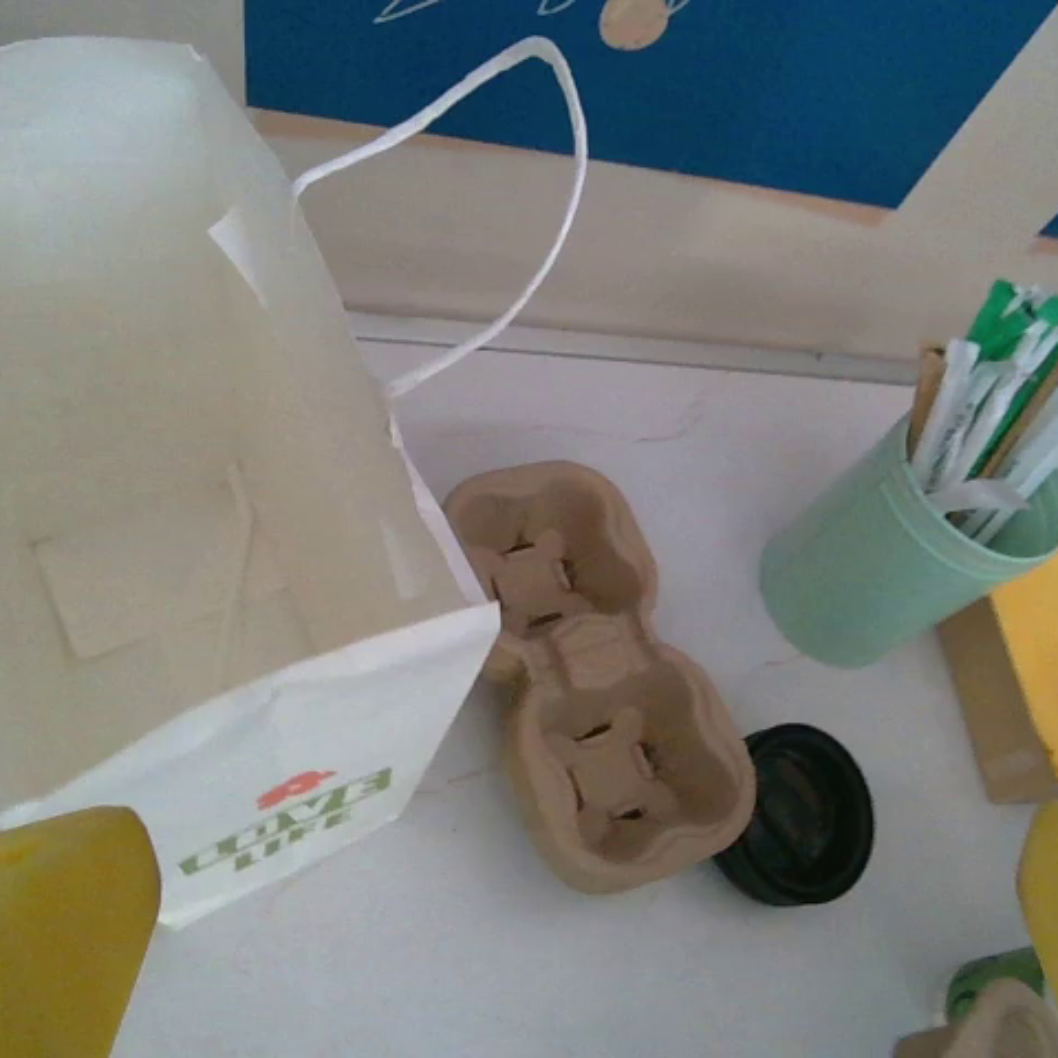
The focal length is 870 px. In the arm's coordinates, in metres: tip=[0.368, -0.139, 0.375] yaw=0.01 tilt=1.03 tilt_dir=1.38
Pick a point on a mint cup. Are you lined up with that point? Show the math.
Mint cup: pixel (902, 578)
Spot straight below the gripper: (335, 1006)
Offset right in the picture: about 0.261 m
Offset up in the picture: about 0.198 m
Picture right, in the arm's axes = (cos(yaw), sin(yaw)) = (cos(0.01), sin(0.01)) = (1.000, 0.010)
Picture up, in the arm's axes = (-sin(yaw), cos(yaw)) = (-0.010, 1.000)
Move = offset right * picture right + offset up * picture up = 0.261 * (1.000, 0.010) + 0.198 * (-0.010, 1.000) = (0.259, 0.201) m
New position = tip + move = (0.368, -0.139) + (0.259, 0.201) = (0.627, 0.062) m
Length of the move = sqrt(0.259^2 + 0.201^2) = 0.328 m
Lined up (within 0.02 m)? 0.328 >= 0.02, so no
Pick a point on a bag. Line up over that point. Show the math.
Bag: pixel (111, 441)
Spot straight below the gripper: (335, 1006)
Offset right in the picture: about -0.138 m
Offset up in the picture: about 0.225 m
Picture right, in the arm's axes = (cos(yaw), sin(yaw)) = (cos(0.01), sin(0.01)) = (1.000, 0.010)
Picture up, in the arm's axes = (-sin(yaw), cos(yaw)) = (-0.010, 1.000)
Move = offset right * picture right + offset up * picture up = -0.138 * (1.000, 0.010) + 0.225 * (-0.010, 1.000) = (-0.140, 0.224) m
New position = tip + move = (0.368, -0.139) + (-0.140, 0.224) = (0.228, 0.085) m
Length of the move = sqrt((-0.140)^2 + 0.224^2) = 0.264 m
Lined up already (within 0.02 m)? 0.264 >= 0.02, so no
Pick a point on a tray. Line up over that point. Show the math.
Tray: pixel (583, 706)
Spot straight below the gripper: (335, 1006)
Offset right in the picture: about 0.096 m
Offset up in the picture: about 0.128 m
Picture right, in the arm's axes = (cos(yaw), sin(yaw)) = (cos(0.01), sin(0.01)) = (1.000, 0.010)
Picture up, in the arm's axes = (-sin(yaw), cos(yaw)) = (-0.010, 1.000)
Move = offset right * picture right + offset up * picture up = 0.096 * (1.000, 0.010) + 0.128 * (-0.010, 1.000) = (0.095, 0.129) m
New position = tip + move = (0.368, -0.139) + (0.095, 0.129) = (0.463, -0.010) m
Length of the move = sqrt(0.095^2 + 0.129^2) = 0.160 m
Lined up already (within 0.02 m)? 0.160 >= 0.02, so no
